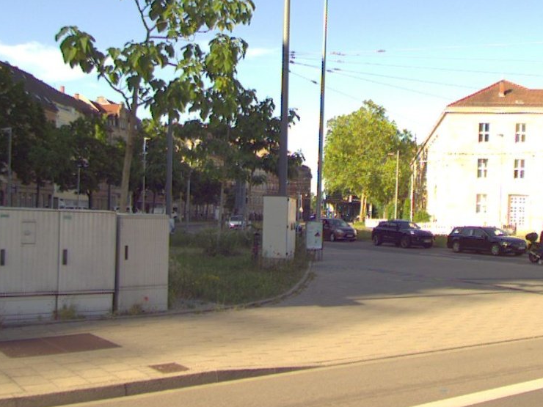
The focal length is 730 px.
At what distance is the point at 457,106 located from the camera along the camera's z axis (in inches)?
2955

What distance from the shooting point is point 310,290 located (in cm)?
1354

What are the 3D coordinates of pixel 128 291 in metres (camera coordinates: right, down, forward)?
(-2.01, 1.19, 10.11)

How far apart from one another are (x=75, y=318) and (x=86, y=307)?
427 millimetres

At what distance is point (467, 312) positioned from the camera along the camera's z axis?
12.2m

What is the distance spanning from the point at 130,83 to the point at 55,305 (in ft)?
12.7

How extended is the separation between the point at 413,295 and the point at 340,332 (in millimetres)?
4428

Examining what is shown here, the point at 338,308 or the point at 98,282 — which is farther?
the point at 338,308

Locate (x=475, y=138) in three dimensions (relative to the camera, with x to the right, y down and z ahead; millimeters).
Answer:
(20728, -6299, 75106)

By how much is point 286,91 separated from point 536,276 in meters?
10.5

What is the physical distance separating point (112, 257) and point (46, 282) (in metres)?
0.96

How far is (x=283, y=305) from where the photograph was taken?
11535mm

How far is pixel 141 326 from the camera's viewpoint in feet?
29.7

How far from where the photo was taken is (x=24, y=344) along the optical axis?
306 inches

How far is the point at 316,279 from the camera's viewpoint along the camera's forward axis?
1569cm

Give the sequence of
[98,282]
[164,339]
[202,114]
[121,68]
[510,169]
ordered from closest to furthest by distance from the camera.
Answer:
[164,339] → [98,282] → [121,68] → [202,114] → [510,169]

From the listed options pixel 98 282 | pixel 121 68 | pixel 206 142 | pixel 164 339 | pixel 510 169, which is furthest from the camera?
pixel 510 169

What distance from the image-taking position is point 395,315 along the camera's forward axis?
11276mm

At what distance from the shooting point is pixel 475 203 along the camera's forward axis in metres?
75.1

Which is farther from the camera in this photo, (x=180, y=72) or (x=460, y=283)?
(x=460, y=283)

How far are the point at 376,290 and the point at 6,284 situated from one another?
747cm

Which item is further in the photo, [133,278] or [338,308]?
[338,308]

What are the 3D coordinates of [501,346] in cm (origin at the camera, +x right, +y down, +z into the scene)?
(299, 179, 954)
